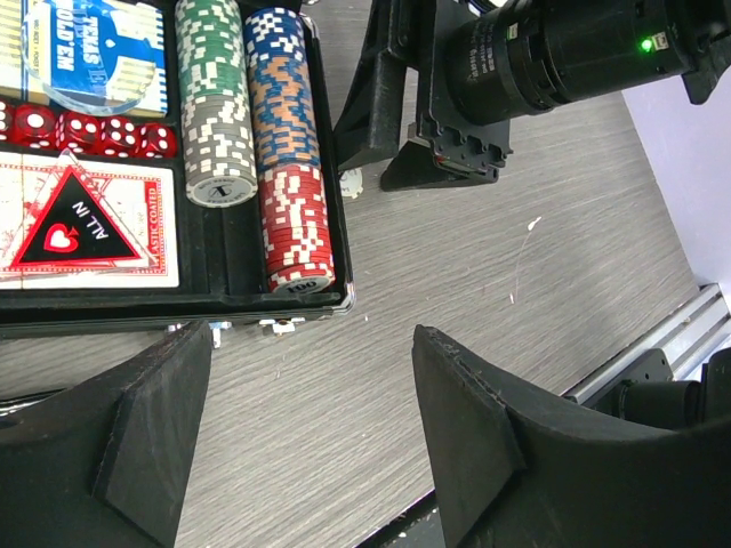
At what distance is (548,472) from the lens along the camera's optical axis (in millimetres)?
65

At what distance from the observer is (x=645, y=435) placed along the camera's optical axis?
6.8 cm

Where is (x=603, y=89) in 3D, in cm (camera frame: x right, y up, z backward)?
(10.7, 8.4, -23.4)

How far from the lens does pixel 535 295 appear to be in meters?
0.46

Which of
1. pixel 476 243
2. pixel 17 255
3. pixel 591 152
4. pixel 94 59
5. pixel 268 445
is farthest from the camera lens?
pixel 591 152

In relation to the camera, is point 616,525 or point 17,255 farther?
point 17,255

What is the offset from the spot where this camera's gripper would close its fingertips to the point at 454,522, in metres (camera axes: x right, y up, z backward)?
(0.036, -0.034, 0.041)

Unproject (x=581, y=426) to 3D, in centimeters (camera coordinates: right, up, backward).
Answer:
(3.1, -2.2, -7.3)

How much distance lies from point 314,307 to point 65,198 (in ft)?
0.46

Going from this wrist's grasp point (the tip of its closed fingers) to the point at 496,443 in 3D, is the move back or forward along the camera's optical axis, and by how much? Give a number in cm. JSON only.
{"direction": "back", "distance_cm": 6.6}

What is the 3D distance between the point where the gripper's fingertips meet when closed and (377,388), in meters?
0.20

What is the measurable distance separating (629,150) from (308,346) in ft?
1.73

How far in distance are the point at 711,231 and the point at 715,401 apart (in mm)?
345

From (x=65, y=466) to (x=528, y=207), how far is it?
478 mm

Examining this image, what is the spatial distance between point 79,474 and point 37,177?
0.20 metres

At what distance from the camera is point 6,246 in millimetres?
204

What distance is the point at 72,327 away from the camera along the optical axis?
0.21 metres

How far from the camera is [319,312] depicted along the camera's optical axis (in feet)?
0.93

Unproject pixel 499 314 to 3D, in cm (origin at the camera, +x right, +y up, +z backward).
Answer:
(11.2, -3.4, -42.9)

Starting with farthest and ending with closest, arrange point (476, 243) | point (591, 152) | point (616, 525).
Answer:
1. point (591, 152)
2. point (476, 243)
3. point (616, 525)

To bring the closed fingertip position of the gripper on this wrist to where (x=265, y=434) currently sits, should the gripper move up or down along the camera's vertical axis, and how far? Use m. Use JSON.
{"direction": "down", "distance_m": 0.075}

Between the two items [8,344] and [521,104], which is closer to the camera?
[8,344]

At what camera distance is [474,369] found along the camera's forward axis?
4.12 inches

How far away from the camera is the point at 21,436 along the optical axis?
2.30 inches

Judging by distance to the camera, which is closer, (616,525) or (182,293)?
(616,525)

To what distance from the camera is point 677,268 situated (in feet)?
2.11

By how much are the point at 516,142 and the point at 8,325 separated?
0.46m
